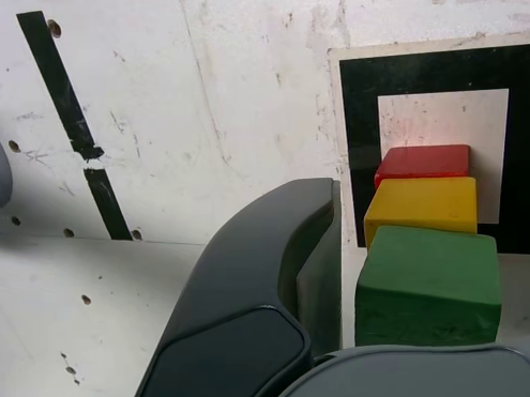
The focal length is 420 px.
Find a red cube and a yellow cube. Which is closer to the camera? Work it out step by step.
Red cube: at (443, 161), depth ≈ 19.0 cm
Yellow cube: at (441, 203), depth ≈ 15.3 cm
Depths: 15.3 < 19.0
Answer: yellow cube
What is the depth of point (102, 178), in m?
0.286
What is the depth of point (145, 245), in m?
0.305
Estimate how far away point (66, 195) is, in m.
0.304
